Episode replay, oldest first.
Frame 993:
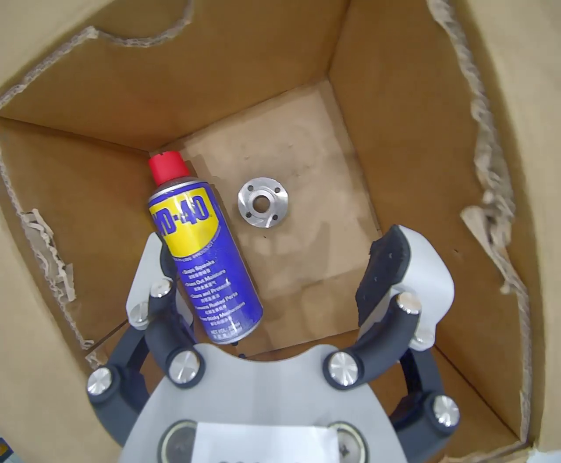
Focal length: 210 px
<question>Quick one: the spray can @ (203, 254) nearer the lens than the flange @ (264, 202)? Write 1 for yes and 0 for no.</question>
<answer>1</answer>
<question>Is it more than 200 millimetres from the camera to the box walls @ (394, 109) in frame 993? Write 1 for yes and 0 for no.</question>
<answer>0</answer>
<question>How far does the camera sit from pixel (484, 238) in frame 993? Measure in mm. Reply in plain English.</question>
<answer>The camera is separated from pixel (484, 238) in frame 993 by 92 millimetres.</answer>
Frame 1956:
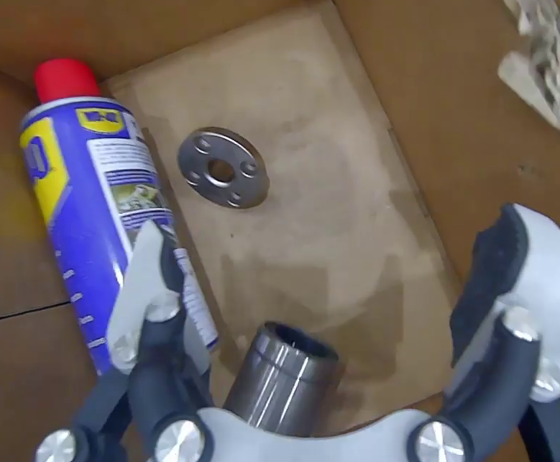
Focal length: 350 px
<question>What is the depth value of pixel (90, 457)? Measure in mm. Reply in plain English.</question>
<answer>From the viewpoint of this photo, pixel (90, 457) is 74 millimetres away.</answer>
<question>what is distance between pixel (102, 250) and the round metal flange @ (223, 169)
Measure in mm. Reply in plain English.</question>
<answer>A straight line from pixel (102, 250) to the round metal flange @ (223, 169) would be 82 millimetres long.</answer>
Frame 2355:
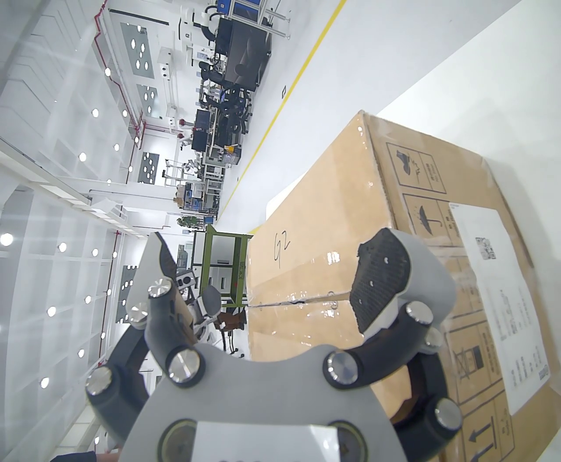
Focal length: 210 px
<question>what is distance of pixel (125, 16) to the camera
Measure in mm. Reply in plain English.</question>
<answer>The range from the camera to pixel (125, 16) is 4142 millimetres.</answer>
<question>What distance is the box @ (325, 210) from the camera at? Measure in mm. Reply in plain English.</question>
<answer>The picture puts the box @ (325, 210) at a depth of 159 millimetres.</answer>
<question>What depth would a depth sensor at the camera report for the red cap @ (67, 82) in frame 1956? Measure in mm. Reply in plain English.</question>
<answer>From where the picture was taken, the red cap @ (67, 82) in frame 1956 is about 213 millimetres away.</answer>
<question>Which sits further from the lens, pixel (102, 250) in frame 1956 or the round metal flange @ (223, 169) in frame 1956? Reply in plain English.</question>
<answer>Of the two, the round metal flange @ (223, 169) in frame 1956 and pixel (102, 250) in frame 1956, the farther is the round metal flange @ (223, 169) in frame 1956.</answer>
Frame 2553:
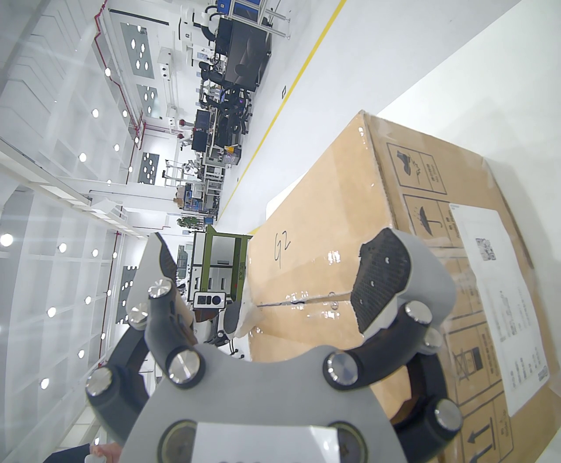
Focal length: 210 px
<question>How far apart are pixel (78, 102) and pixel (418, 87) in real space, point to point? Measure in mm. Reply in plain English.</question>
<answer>Pixel (78, 102) and pixel (418, 87) are 6273 millimetres apart.</answer>
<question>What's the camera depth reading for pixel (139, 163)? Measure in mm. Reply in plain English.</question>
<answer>The estimated depth of pixel (139, 163) from the camera is 5638 millimetres.</answer>
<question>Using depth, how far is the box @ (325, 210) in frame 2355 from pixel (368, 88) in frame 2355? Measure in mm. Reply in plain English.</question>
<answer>The box @ (325, 210) in frame 2355 and pixel (368, 88) in frame 2355 sit about 1397 millimetres from each other.</answer>
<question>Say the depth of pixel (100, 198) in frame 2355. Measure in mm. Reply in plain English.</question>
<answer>The depth of pixel (100, 198) in frame 2355 is 5079 millimetres.</answer>
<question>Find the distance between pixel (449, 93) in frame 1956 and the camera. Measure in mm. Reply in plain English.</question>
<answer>The camera is separated from pixel (449, 93) in frame 1956 by 138 millimetres.</answer>
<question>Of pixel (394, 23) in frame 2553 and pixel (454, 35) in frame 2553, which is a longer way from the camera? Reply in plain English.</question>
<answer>Of pixel (394, 23) in frame 2553 and pixel (454, 35) in frame 2553, the one sitting further away is pixel (394, 23) in frame 2553.</answer>
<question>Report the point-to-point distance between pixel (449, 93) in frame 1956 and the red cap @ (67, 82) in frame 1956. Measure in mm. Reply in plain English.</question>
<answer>As the crow flies, pixel (449, 93) in frame 1956 to the red cap @ (67, 82) in frame 1956 is 217 millimetres.</answer>
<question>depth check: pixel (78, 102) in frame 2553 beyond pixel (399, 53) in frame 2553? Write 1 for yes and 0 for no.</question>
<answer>1</answer>
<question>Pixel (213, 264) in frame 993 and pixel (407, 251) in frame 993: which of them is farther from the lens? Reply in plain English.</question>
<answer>Of pixel (213, 264) in frame 993 and pixel (407, 251) in frame 993, the camera is farther from pixel (213, 264) in frame 993.</answer>
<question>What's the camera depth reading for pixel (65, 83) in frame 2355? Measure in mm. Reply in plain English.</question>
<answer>Measured from the camera, pixel (65, 83) in frame 2355 is 3572 millimetres away.</answer>
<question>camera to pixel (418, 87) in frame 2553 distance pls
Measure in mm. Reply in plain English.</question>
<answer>Relative to the camera, pixel (418, 87) in frame 2553 sits at a depth of 254 millimetres.</answer>
